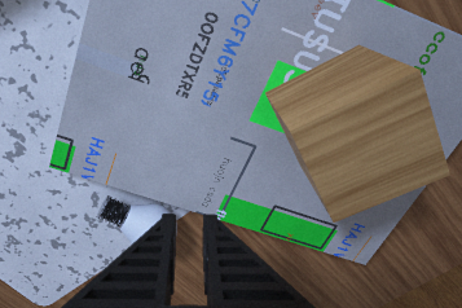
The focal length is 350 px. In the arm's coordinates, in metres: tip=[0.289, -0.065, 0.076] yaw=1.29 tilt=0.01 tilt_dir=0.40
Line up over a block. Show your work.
Block: at (360, 129)
Going straight down, the gripper lands at: (188, 153)
Gap right in the image: about 0.061 m
Gap up in the image: about 0.032 m
Image right, in the arm's axes = (cos(yaw), sin(yaw)) = (cos(1.29), sin(1.29)) = (0.277, 0.961)
Image up, in the arm's axes = (-sin(yaw), cos(yaw)) = (-0.961, 0.277)
Move = gap right * image right + gap up * image up = 0.061 * (0.277, 0.961) + 0.032 * (-0.961, 0.277) = (-0.014, 0.067) m
New position = tip + move = (0.289, -0.065) + (-0.014, 0.067) = (0.275, 0.002) m
Distance to move = sqrt((-0.014)^2 + 0.067^2) = 0.068 m
Lined up to begin with (within 0.02 m)? 0.068 >= 0.02, so no
